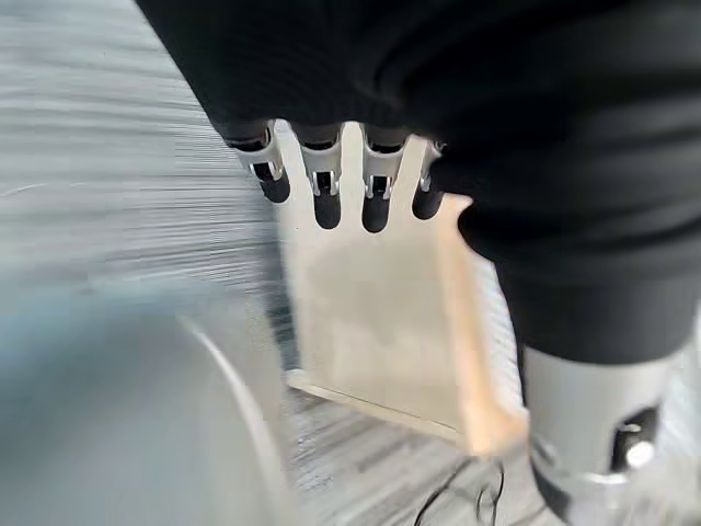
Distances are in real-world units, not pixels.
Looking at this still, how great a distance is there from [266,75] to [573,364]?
7.9 cm

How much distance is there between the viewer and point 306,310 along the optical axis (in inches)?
19.26

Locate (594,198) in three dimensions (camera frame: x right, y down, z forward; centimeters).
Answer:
(3.3, -1.2, 4.9)

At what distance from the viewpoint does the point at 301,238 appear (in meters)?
0.478

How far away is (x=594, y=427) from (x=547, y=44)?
67 mm

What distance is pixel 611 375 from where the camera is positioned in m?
0.061

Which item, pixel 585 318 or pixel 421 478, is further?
pixel 421 478

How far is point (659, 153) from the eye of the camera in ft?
0.144

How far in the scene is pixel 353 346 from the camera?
1.338 feet

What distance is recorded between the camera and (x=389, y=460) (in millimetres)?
670

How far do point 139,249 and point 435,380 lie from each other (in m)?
0.431

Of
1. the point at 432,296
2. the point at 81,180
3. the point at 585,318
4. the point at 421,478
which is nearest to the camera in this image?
the point at 585,318

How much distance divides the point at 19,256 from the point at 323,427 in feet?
1.593

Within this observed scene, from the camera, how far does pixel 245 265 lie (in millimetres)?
554

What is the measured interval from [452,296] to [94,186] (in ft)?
1.592

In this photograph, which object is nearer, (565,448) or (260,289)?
(565,448)

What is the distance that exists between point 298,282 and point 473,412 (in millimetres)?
300

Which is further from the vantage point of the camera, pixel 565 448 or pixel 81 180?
pixel 81 180

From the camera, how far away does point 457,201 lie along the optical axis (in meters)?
0.277

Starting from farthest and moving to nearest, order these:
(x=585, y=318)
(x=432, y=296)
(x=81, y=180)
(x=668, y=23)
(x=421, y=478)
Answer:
1. (x=421, y=478)
2. (x=81, y=180)
3. (x=432, y=296)
4. (x=585, y=318)
5. (x=668, y=23)

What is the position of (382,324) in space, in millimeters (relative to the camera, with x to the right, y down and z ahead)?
(26, 44, 359)

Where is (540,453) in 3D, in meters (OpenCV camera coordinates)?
(0.041, 0.039, 0.078)

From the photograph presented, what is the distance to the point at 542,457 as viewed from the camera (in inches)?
3.06
